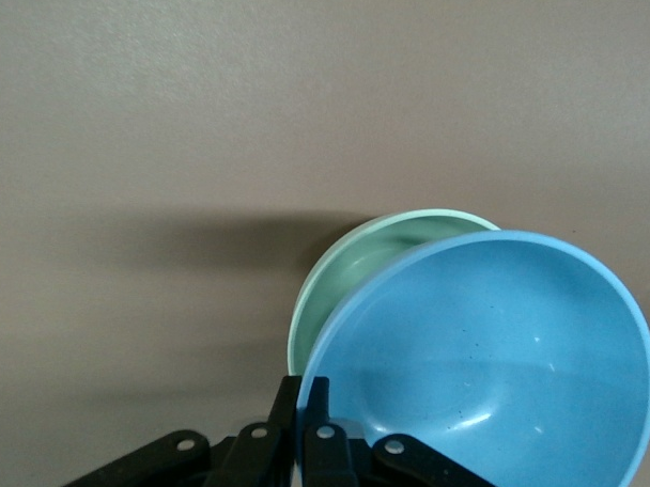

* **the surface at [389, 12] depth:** 20.9 cm.
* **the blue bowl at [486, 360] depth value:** 16.9 cm.
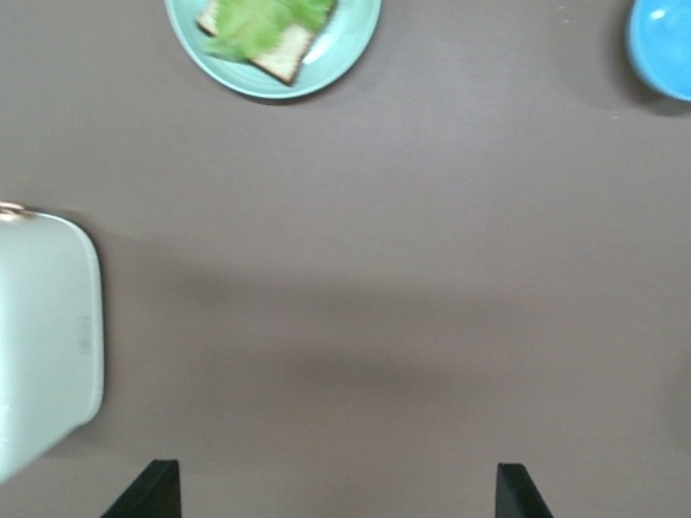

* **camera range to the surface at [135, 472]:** 61.5 cm.
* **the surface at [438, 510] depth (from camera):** 59.3 cm.
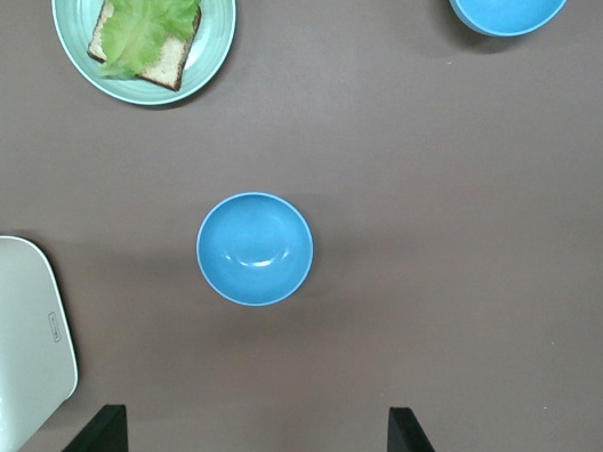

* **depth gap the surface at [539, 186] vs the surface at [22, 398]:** 11.3 cm.
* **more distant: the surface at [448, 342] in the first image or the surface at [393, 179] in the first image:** The surface at [393, 179] in the first image.
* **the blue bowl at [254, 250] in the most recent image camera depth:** 55.0 cm.
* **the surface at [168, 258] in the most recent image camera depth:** 55.6 cm.
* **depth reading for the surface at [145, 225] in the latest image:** 54.8 cm.
